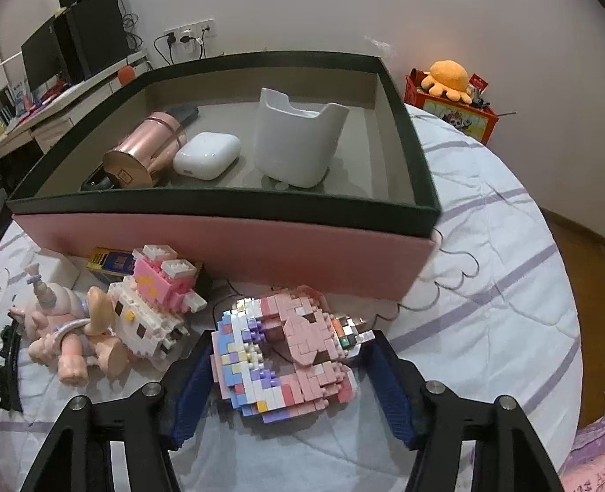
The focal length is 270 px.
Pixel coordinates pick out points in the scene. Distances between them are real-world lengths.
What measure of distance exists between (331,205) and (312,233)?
1.4 centimetres

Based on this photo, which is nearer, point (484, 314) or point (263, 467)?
point (263, 467)

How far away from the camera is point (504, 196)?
0.18 metres

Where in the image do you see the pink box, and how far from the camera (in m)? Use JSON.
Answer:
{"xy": [230, 239], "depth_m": 0.108}

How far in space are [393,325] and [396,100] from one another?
0.14 meters

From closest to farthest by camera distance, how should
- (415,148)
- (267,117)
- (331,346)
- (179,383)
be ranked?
1. (179,383)
2. (331,346)
3. (415,148)
4. (267,117)

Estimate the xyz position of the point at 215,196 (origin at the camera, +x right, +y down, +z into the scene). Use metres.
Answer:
(-0.031, -0.018, 0.093)

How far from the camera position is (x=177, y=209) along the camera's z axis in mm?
99

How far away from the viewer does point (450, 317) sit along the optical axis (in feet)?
0.39

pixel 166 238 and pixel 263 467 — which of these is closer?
pixel 263 467

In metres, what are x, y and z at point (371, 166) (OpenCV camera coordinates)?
(0.050, -0.058, 0.187)

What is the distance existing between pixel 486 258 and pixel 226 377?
0.16 metres

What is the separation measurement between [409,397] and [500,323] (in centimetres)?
9.0

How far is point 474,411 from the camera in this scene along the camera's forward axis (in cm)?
5.9

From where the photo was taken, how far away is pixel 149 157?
151 millimetres

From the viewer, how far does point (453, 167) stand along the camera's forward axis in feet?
0.64

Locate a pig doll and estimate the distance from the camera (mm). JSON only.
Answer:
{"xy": [72, 336], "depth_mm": 83}

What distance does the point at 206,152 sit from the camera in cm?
16.9

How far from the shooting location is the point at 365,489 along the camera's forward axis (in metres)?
0.07

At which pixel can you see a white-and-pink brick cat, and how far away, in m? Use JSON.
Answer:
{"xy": [156, 300], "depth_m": 0.097}
